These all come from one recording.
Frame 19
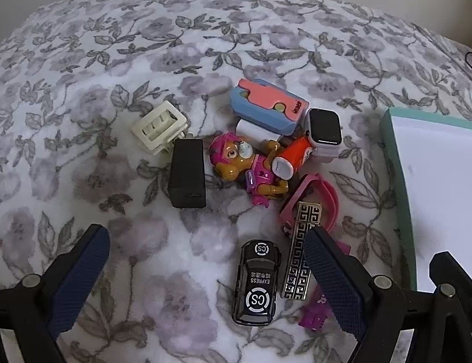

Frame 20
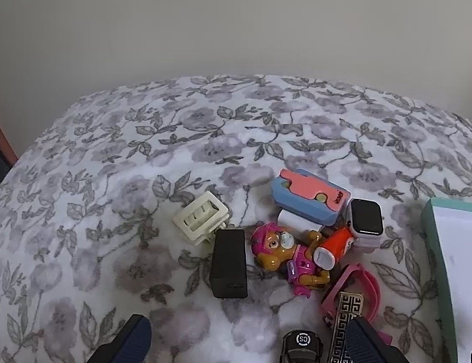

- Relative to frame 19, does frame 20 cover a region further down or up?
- up
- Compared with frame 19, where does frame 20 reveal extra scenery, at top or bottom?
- top
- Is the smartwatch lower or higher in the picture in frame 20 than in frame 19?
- lower
